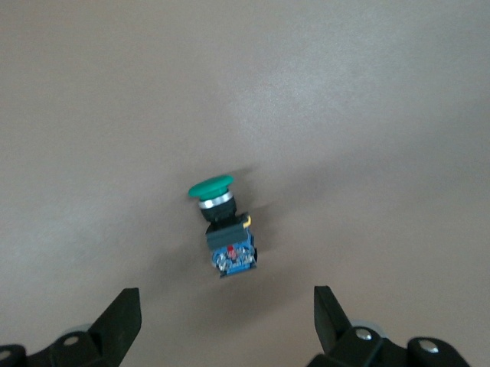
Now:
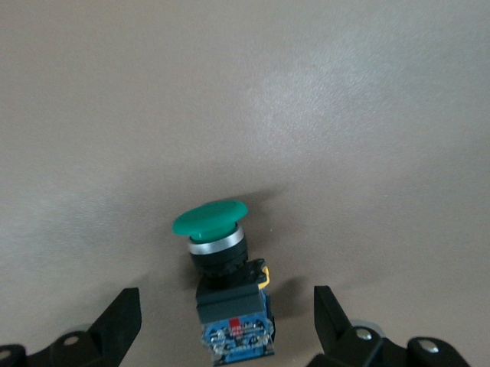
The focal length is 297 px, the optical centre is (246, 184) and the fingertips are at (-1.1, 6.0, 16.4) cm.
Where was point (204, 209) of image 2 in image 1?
[207, 181]
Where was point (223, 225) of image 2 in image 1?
[219, 188]
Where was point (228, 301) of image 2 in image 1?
[225, 235]
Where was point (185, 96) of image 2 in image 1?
[190, 111]
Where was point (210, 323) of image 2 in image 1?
[215, 249]
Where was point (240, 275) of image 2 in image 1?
[231, 219]
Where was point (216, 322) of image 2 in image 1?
[219, 248]
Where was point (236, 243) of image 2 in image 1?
[228, 200]
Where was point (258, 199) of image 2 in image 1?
[241, 173]
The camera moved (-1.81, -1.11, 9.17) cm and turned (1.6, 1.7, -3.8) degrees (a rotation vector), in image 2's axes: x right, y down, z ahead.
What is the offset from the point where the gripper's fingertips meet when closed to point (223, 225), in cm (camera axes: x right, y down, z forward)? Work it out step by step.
Match in image 1: (219, 188)
Lens distortion: small
With the camera's turn undone = (219, 188) rotated by (-1.6, -1.7, 3.8) degrees = (210, 194)
Disparity in y = 194 - 225 = -31 px
Pixels from centre = 194 - 184 = 10 px
Depth = (focal length * move down - pixels from centre * move ahead) / disparity = (297 * (-1.11) - 10 * 9.17) / (-31) = (-329.67 - 91.7) / (-31) = -421.37 / (-31) = 13.6 cm
Right of the camera = (x - centre x) * depth / focal length = (223 - 246) * 13.6 / 297 = -1.1 cm
Down from the camera = (y - centre y) * depth / focal length = (225 - 184) * 13.6 / 297 = 1.9 cm
Offset = (right, down, depth) - fingertips = (-1.1, 1.9, 13.6) - (-1.1, 6.0, 16.4) = (0.0, -4.1, -2.8) cm
Between the fingers? no
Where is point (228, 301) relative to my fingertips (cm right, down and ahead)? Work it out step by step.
Match in image 1: (225, 235)
Lens distortion: small
With the camera's turn undone = (225, 235) rotated by (-1.6, -1.7, 3.8) degrees = (212, 242)
Disparity in y = 242 - 301 = -59 px
Pixels from centre = 242 - 184 = 58 px
Depth = (focal length * move down - pixels from centre * move ahead) / disparity = (297 * (-1.11) - 58 * 9.17) / (-59) = (-329.67 - 531.86) / (-59) = -861.53 / (-59) = 14.6 cm
Right of the camera = (x - centre x) * depth / focal length = (228 - 246) * 14.6 / 297 = -0.9 cm
Down from the camera = (y - centre y) * depth / focal length = (301 - 184) * 14.6 / 297 = 5.8 cm
Offset = (right, down, depth) - fingertips = (-0.9, 5.8, 14.6) - (-1.1, 6.0, 16.4) = (0.2, -0.2, -1.8) cm
Between the fingers? yes
